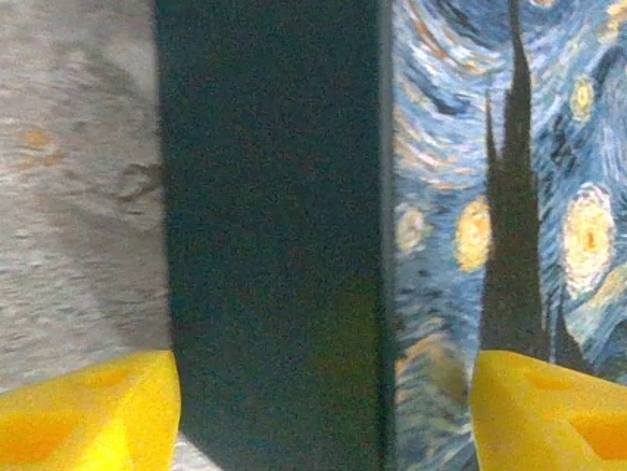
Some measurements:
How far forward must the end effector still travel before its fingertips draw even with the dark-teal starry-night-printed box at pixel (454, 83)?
14 millimetres.

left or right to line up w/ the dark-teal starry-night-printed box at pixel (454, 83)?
Right.

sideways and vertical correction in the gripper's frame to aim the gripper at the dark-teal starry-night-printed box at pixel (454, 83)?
Right: 19 millimetres, up: 46 millimetres.

